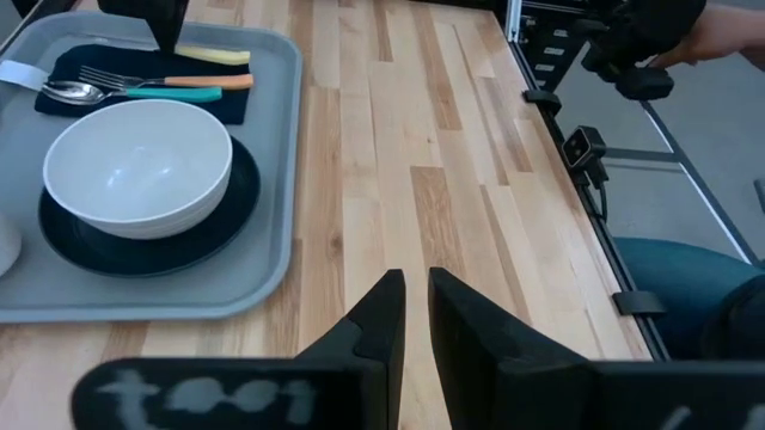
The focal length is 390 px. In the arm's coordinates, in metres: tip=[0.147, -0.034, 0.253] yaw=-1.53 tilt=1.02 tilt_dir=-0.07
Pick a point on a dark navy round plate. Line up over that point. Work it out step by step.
Dark navy round plate: at (112, 256)
Going straight down, the gripper lands: below the picture
Offset right in the picture ≈ -0.218 m
Offset up in the picture ≈ 0.136 m
Picture right, in the arm's axes = (cos(yaw), sin(yaw)) = (cos(-1.53), sin(-1.53)) = (0.041, -0.999)
Picture up, in the arm's axes = (-sin(yaw), cos(yaw)) = (0.999, 0.041)
Move = offset right · picture right + offset up · picture up = -0.218 · (0.041, -0.999) + 0.136 · (0.999, 0.041) = (0.127, 0.223) m
New position = tip + move = (0.147, -0.034) + (0.127, 0.223) = (0.274, 0.189) m
Length of the move = √(0.127² + 0.223²) = 0.257 m
Lined up before the move (within 0.02 m)? 0.257 ≥ 0.02, so no
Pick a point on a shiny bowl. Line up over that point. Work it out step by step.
Shiny bowl: at (136, 167)
Going straight down, the gripper lands: below the picture
Offset right in the picture ≈ -0.228 m
Offset up in the picture ≈ 0.230 m
Picture right, in the arm's axes = (cos(yaw), sin(yaw)) = (cos(-1.53), sin(-1.53)) = (0.041, -0.999)
Picture up, in the arm's axes = (-sin(yaw), cos(yaw)) = (0.999, 0.041)
Move = offset right · picture right + offset up · picture up = -0.228 · (0.041, -0.999) + 0.230 · (0.999, 0.041) = (0.220, 0.237) m
New position = tip + move = (0.147, -0.034) + (0.220, 0.237) = (0.367, 0.203) m
Length of the move = √(0.220² + 0.237²) = 0.323 m
Lined up before the move (within 0.02 m)? 0.323 ≥ 0.02, so no
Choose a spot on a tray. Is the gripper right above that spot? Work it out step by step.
Tray: at (51, 292)
Going straight down, the gripper lands: below the picture
Offset right in the picture ≈ -0.266 m
Offset up in the picture ≈ 0.108 m
Picture right, in the arm's axes = (cos(yaw), sin(yaw)) = (cos(-1.53), sin(-1.53)) = (0.041, -0.999)
Picture up, in the arm's axes = (-sin(yaw), cos(yaw)) = (0.999, 0.041)
Move = offset right · picture right + offset up · picture up = -0.266 · (0.041, -0.999) + 0.108 · (0.999, 0.041) = (0.097, 0.270) m
New position = tip + move = (0.147, -0.034) + (0.097, 0.270) = (0.244, 0.236) m
Length of the move = √(0.097² + 0.270²) = 0.287 m
Lined up (within 0.02 m)? 0.287 ≥ 0.02, so no
